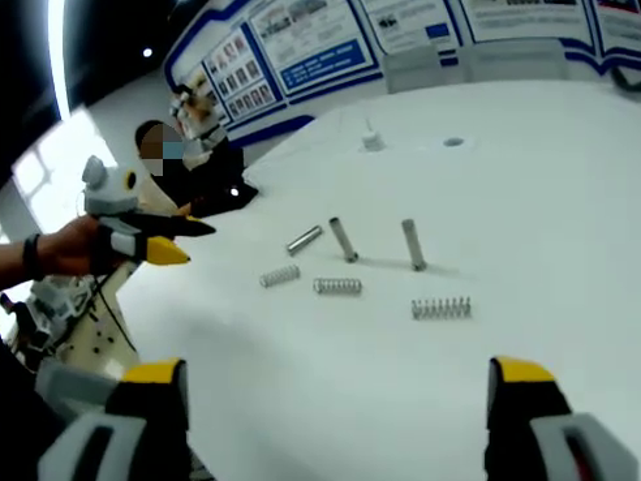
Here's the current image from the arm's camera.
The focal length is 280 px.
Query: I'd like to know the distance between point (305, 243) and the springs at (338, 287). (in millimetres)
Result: approx. 114 mm
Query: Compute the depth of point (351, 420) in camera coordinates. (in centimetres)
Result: approx. 17.3 cm
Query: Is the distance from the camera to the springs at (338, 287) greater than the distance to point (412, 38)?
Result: no
